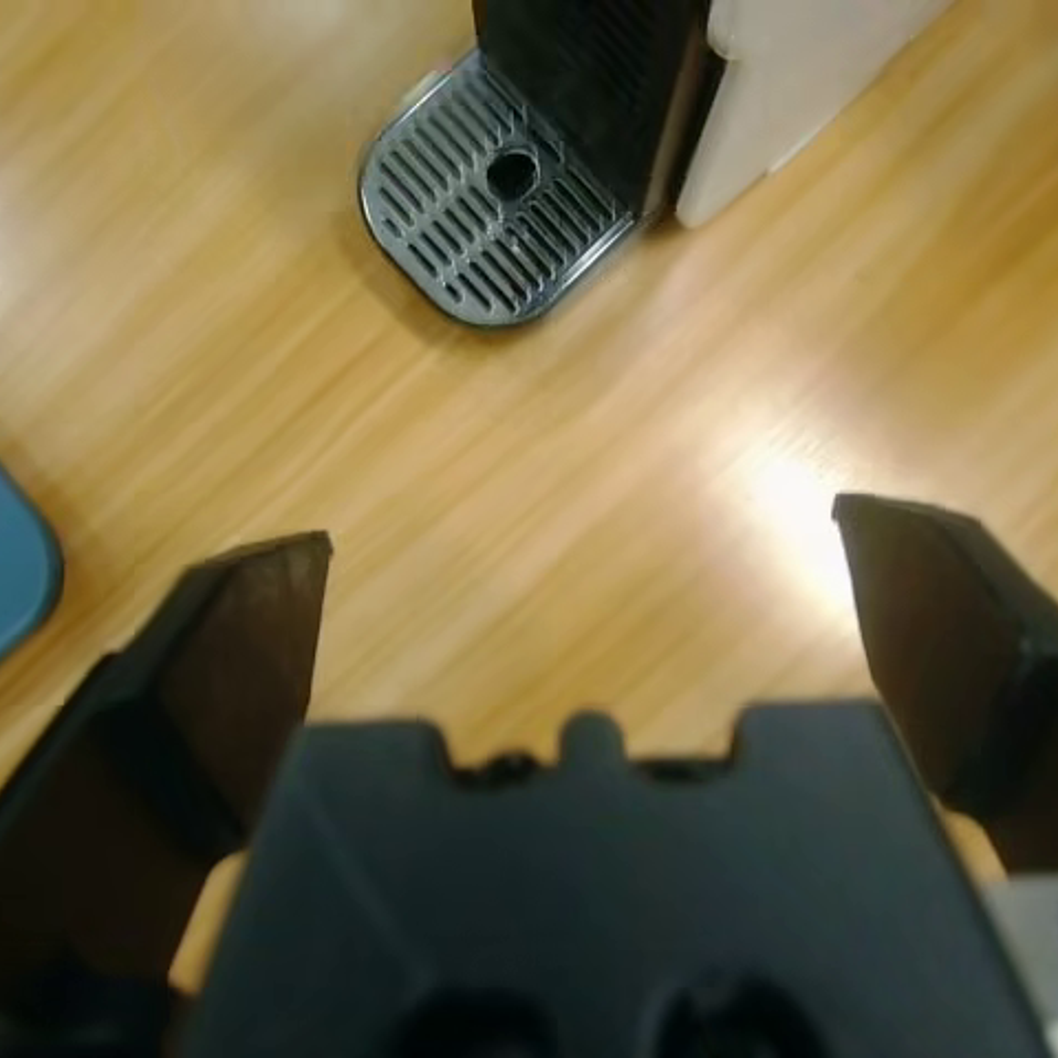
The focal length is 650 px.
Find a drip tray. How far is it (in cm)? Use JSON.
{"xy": [481, 203], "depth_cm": 23.5}
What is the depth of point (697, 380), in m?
0.27
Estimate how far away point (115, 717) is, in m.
0.07
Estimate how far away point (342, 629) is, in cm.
26.2
